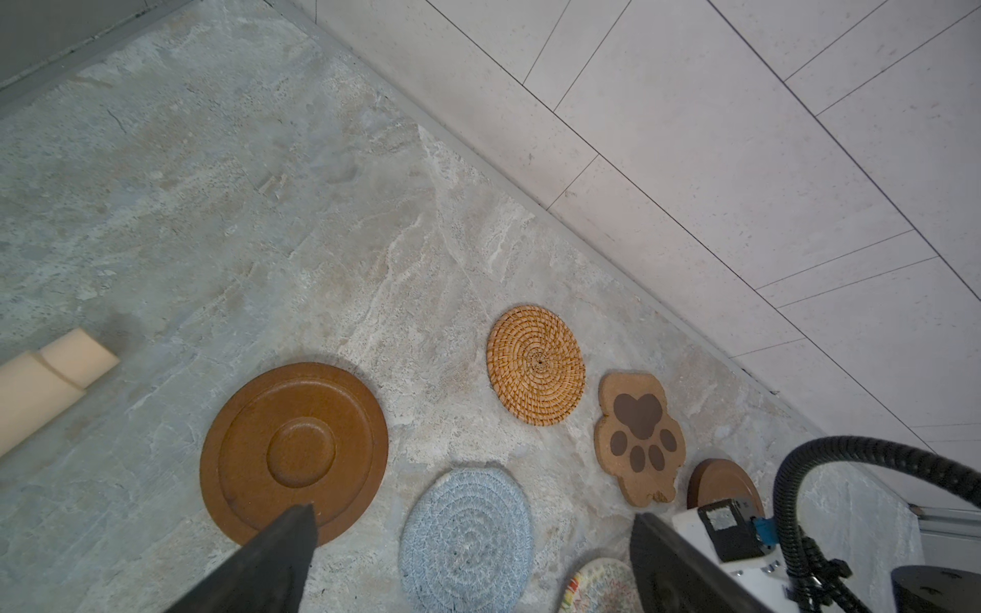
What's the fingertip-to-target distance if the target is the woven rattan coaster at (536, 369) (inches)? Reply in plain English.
The straight-line distance between the gripper tips and the woven rattan coaster at (536, 369) is 9.3 inches.
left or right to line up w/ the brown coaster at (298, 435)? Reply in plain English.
In this image, the brown coaster at (298, 435) sits on the gripper's left.
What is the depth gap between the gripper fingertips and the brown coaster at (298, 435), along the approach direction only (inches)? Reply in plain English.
Counting only the direction the gripper points, the brown coaster at (298, 435) is ahead of the jaw tips by 4.6 inches.
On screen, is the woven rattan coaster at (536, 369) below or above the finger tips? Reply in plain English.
The woven rattan coaster at (536, 369) appears above the finger tips in the 2D image.
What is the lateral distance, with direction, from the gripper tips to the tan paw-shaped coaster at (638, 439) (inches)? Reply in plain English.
The lateral move that lines the hand up with the tan paw-shaped coaster at (638, 439) is 6.7 inches right.
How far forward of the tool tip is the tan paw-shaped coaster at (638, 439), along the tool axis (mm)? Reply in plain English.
Along the tool axis, the tan paw-shaped coaster at (638, 439) sits beyond the tool tip by 199 millimeters.
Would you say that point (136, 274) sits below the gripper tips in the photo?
No.
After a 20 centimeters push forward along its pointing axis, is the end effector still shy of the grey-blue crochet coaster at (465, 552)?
No.
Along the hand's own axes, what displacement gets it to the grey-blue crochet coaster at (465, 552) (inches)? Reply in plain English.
Using the gripper's own axes, the move from the fingertips to the grey-blue crochet coaster at (465, 552) is 0.2 inches left, 6.4 inches down and 3.7 inches forward.
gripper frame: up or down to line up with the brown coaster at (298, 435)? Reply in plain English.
In the gripper's own frame, pointing straight at the brown coaster at (298, 435) requires the gripper to move down.
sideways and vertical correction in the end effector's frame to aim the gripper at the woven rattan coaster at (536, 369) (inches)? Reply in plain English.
In gripper coordinates, pointing the fingers straight at the woven rattan coaster at (536, 369) calls for a shift of 2.4 inches right and 3.6 inches down.
